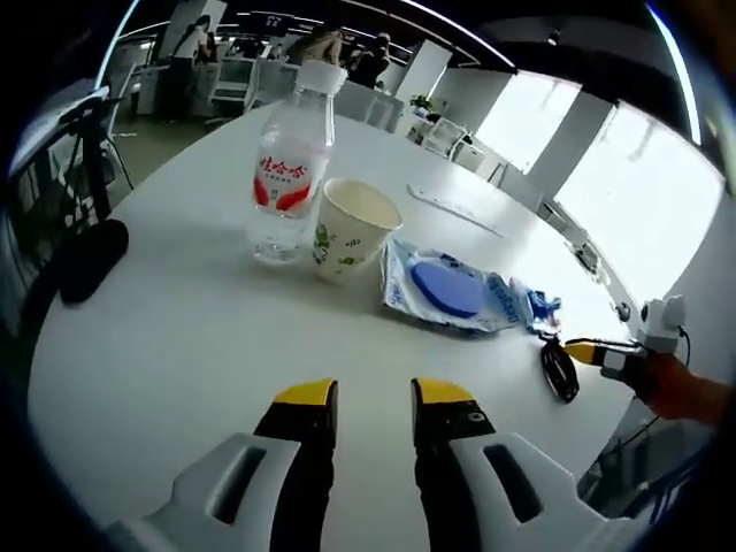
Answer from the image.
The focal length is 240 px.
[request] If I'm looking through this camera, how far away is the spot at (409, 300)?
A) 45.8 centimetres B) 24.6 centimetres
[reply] B
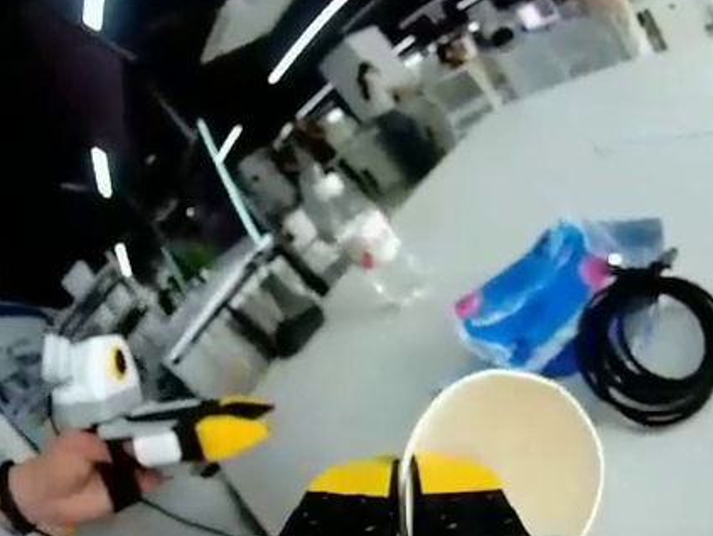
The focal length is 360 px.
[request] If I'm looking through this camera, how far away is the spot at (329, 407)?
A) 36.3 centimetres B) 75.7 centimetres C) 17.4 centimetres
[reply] A
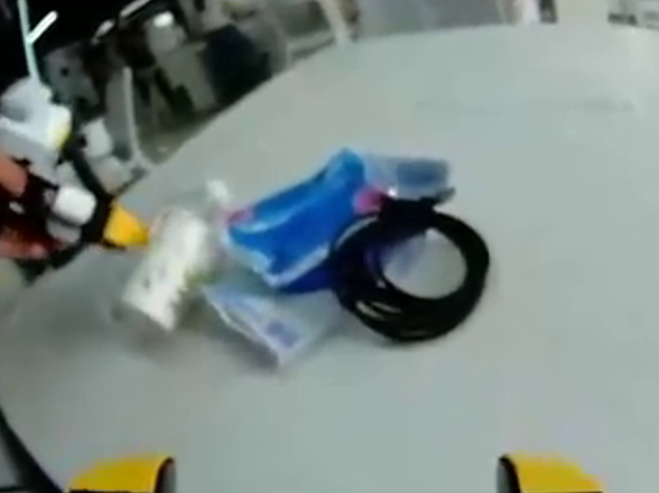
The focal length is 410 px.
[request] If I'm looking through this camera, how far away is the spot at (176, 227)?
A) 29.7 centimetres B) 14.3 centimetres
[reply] A
